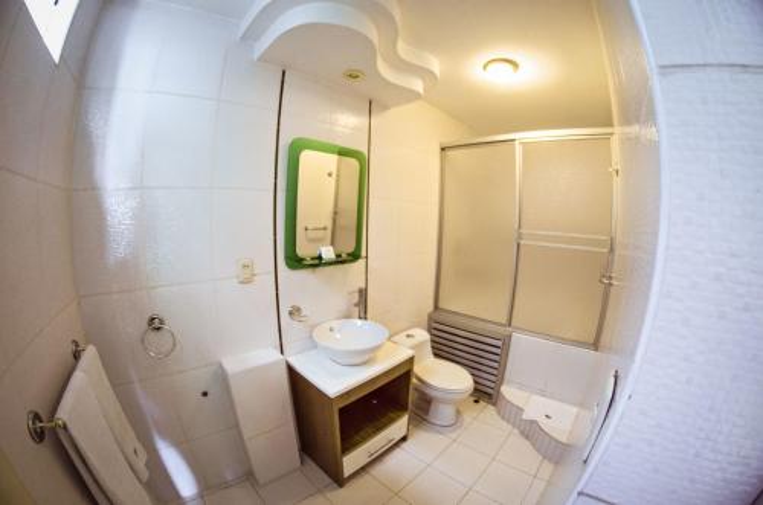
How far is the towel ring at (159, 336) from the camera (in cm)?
116.2
